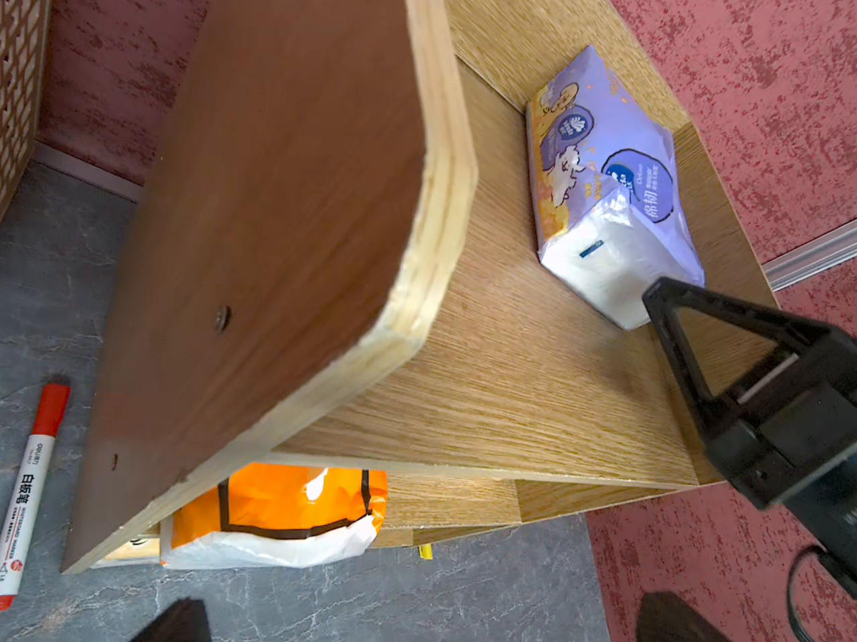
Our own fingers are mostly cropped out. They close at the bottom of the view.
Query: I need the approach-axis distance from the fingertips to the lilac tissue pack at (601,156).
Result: Around 21.5 cm.
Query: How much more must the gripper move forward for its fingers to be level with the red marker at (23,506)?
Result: Around 17.2 cm.
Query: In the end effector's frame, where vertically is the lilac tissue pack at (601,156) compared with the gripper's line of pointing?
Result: 6.9 cm up.
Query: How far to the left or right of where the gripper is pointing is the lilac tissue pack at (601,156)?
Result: 10.0 cm to the right.
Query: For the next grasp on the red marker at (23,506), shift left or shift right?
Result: Left.
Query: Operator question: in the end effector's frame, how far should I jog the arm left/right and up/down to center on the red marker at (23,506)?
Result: 27.4 cm to the left; 13.4 cm down.
